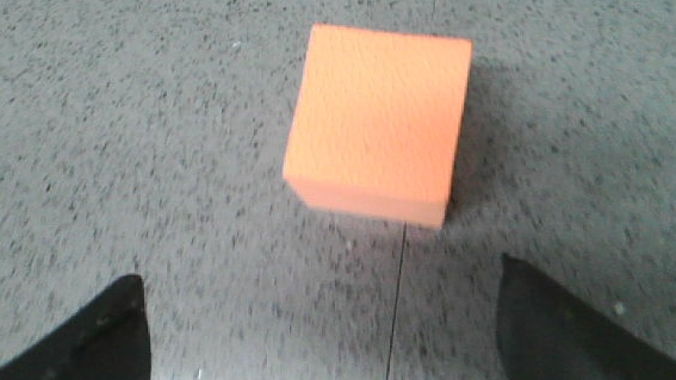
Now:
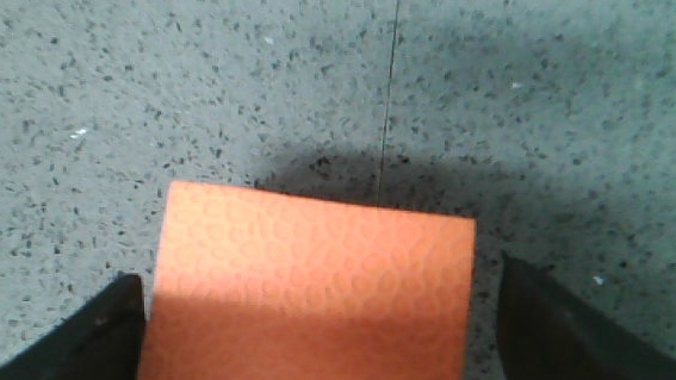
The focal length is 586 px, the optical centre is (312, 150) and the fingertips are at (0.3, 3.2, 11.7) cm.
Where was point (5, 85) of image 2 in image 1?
[193, 14]
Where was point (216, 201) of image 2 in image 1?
[335, 36]
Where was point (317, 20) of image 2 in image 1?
out of view
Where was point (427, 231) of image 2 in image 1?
[444, 53]
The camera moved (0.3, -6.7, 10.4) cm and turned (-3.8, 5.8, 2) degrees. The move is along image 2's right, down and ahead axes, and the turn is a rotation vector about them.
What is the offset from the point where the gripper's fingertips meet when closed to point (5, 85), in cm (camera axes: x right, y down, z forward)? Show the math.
Same point in image 1: (193, 14)
Lens distortion: small
With the camera's turn undone = (193, 14) rotated by (3.8, -5.8, -2) degrees = (121, -26)
Parallax in x = 121 − 5 = 116 px
Pixels from centre = 121 − 312 = -191 px
Depth = (focal length × move right − pixels from centre × move ahead) / parallax = (586 × 0.3 − (-191) × 10.4) / 116 = (175.8 − (-1986.4)) / 116 = 2162.2 / 116 = 18.6 cm
Right of the camera = (x − centre x) × depth / focal length = (5 − 312) × 18.6 / 586 = -9.7 cm
Down from the camera = (y − centre y) × depth / focal length = (85 − 150) × 18.6 / 586 = -2.1 cm
Offset = (right, down, depth) − fingertips = (-9.7, -2.1, 18.6) − (0.3, 3.2, 11.7) = (-10.0, -5.3, 6.9) cm
Would closing now pinch that exact spot? no
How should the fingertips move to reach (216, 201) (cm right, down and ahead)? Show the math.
Same point in image 1: (335, 36)
Lens distortion: small
With the camera's turn undone = (335, 36) rotated by (3.8, -5.8, -2) degrees = (271, -5)
Parallax in y = -5 − 201 = -206 px
Pixels from centre = -5 − 150 = -155 px
Depth = (focal length × move down − pixels from centre × move ahead) / parallax = (586 × (-6.7) − (-155) × 10.4) / (-206) = (-3926.2 − (-1612)) / (-206) = -2314.2 / (-206) = 11.2 cm
Right of the camera = (x − centre x) × depth / focal length = (216 − 312) × 11.2 / 586 = -1.8 cm
Down from the camera = (y − centre y) × depth / focal length = (201 − 150) × 11.2 / 586 = 1.0 cm
Offset = (right, down, depth) − fingertips = (-1.8, 1.0, 11.2) − (0.3, 3.2, 11.7) = (-2.1, -2.2, -0.5) cm
Would closing now pinch that exact spot? no
